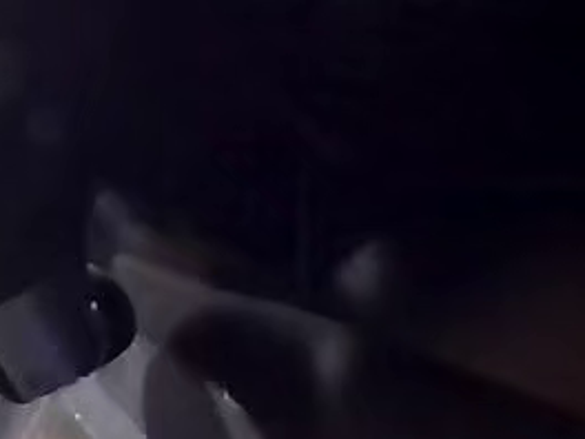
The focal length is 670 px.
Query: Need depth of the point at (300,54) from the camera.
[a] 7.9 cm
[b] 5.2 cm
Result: [a] 7.9 cm
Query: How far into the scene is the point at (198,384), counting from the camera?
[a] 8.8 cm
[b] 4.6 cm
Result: [a] 8.8 cm
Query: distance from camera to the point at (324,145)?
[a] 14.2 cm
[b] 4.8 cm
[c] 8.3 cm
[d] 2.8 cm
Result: [c] 8.3 cm
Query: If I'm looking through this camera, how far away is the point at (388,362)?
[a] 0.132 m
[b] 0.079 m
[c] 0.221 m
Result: [b] 0.079 m
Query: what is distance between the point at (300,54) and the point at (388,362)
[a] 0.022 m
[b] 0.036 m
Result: [b] 0.036 m
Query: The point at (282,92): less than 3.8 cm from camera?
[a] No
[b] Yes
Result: [a] No
